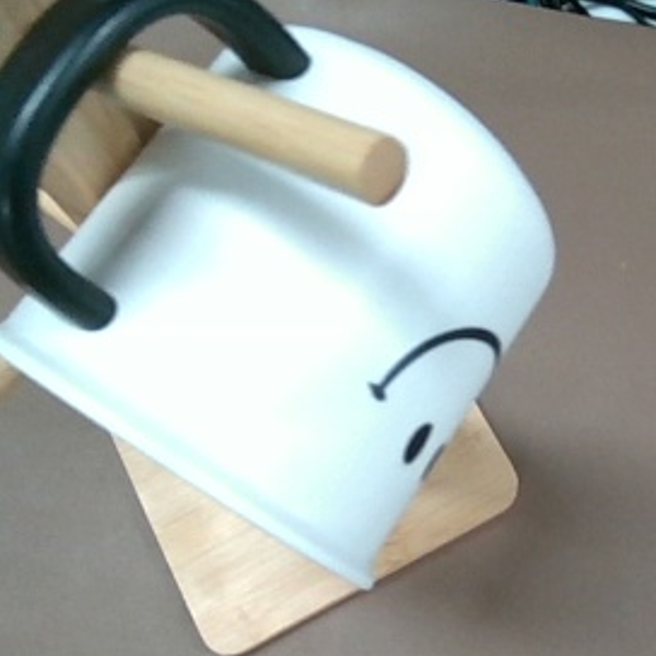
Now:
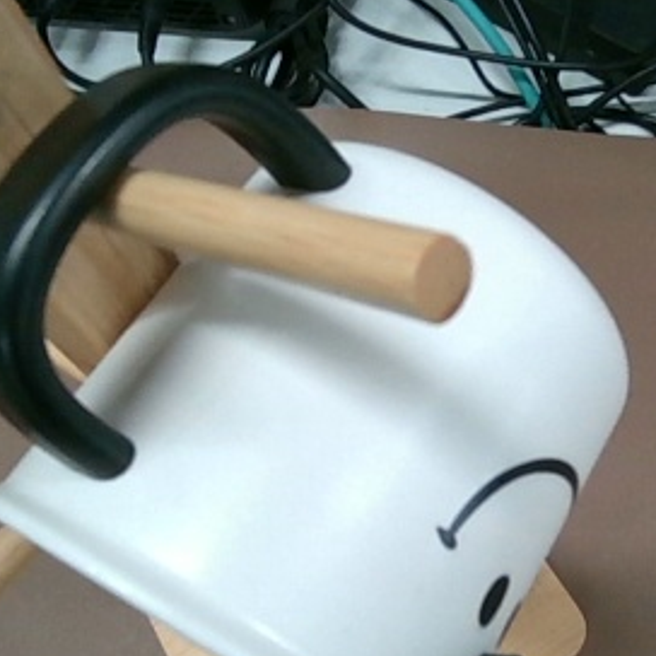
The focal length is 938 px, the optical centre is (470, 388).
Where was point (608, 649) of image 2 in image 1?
[539, 505]
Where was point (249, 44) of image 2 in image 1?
out of view
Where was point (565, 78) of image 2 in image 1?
out of view
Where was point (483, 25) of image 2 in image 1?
out of view
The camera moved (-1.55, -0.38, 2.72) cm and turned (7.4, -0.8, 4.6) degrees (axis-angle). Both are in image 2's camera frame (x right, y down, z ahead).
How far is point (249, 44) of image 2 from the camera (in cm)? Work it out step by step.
In image 1: out of view, so can't triangulate
Depth ≈ 55.9 cm
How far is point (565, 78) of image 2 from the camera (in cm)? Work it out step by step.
In image 1: out of view, so can't triangulate
Depth ≈ 53.2 cm
